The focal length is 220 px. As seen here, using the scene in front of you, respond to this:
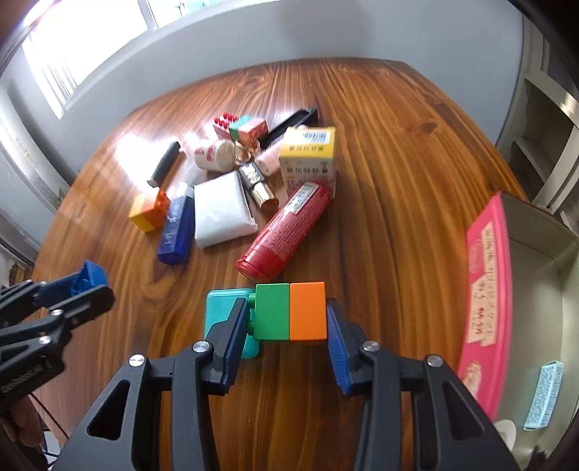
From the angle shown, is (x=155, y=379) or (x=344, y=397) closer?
(x=155, y=379)

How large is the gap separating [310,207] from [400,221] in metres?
0.083

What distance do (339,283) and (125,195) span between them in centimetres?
33.0

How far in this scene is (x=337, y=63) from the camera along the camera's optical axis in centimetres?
41.9

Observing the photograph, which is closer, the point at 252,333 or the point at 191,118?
the point at 252,333

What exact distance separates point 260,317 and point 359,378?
64mm

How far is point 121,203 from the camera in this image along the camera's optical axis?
0.269m

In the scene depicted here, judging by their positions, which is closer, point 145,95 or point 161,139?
point 161,139

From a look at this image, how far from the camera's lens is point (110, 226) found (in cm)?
24.8

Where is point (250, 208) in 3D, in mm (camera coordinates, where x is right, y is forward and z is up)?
(-33, 208, 38)

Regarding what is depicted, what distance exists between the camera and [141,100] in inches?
24.86

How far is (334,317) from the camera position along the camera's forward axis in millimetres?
100

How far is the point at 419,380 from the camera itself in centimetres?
6.1

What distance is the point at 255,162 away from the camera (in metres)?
0.215

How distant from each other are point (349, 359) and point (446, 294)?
125 millimetres

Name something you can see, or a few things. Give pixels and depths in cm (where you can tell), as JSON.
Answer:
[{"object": "pink-sided box", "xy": [489, 301]}, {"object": "teal case", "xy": [221, 308], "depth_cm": 15.0}]

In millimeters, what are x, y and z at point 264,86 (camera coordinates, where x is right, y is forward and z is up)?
(-43, 377, 340)

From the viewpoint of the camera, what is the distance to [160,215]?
0.680 ft
